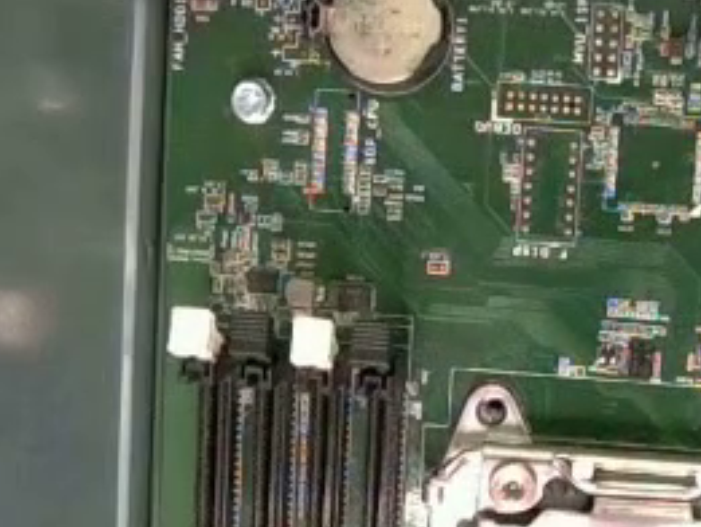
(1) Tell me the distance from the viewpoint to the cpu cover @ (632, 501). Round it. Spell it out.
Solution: Eighteen centimetres.
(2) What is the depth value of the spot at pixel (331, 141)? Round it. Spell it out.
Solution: Nineteen centimetres.
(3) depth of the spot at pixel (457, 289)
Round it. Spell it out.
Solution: Nineteen centimetres.
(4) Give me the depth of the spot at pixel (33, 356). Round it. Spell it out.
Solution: Seventeen centimetres.
